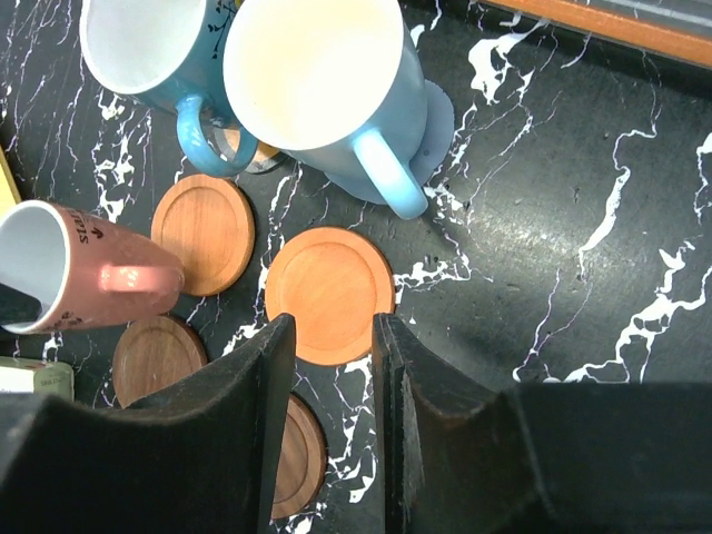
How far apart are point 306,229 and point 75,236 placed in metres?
0.134

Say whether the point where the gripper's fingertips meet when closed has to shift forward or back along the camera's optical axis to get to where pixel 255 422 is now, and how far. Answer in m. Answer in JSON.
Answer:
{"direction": "back", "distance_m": 0.064}

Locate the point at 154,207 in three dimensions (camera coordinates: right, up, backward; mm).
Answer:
(-159, 50, -342)

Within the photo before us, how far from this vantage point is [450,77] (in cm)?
26.5

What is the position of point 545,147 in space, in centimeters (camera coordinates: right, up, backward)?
(10.7, 7.0, -24.6)

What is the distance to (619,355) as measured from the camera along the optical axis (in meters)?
0.230

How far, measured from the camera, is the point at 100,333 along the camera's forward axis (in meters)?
0.358

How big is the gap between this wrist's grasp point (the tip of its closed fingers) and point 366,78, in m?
0.097

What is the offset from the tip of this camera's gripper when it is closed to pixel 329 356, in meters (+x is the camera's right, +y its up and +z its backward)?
(-0.009, -0.038, -0.130)

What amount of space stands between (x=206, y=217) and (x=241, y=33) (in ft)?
0.499

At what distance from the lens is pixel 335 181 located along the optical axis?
0.940 ft

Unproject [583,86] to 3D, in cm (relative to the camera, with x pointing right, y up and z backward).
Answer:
(12.5, 10.2, -24.0)

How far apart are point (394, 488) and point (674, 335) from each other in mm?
204

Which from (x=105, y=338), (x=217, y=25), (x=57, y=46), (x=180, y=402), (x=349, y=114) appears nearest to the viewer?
(x=180, y=402)

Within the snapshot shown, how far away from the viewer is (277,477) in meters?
0.292

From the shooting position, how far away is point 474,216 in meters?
0.258

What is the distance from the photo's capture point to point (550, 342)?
24.2cm

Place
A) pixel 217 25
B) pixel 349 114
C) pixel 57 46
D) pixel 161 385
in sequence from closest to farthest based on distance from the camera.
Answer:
1. pixel 349 114
2. pixel 217 25
3. pixel 161 385
4. pixel 57 46

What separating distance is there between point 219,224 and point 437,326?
0.553 ft

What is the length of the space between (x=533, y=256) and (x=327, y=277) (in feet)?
0.408

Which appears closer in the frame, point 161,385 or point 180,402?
point 180,402

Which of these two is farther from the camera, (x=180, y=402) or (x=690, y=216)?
(x=690, y=216)

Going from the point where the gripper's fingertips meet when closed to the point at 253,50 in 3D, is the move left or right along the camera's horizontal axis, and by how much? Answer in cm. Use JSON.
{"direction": "left", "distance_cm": 3.9}

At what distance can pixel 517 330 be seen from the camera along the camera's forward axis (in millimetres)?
248

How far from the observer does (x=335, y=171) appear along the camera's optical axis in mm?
214

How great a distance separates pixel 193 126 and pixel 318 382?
17.2 cm

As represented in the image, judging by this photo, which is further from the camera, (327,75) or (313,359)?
(313,359)
